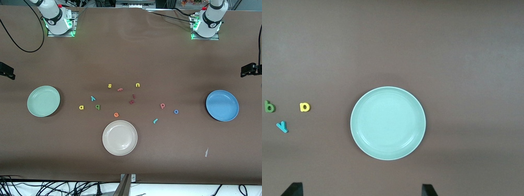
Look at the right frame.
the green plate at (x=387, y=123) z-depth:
55.0cm.
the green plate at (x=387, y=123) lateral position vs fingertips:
Right 4.3cm.
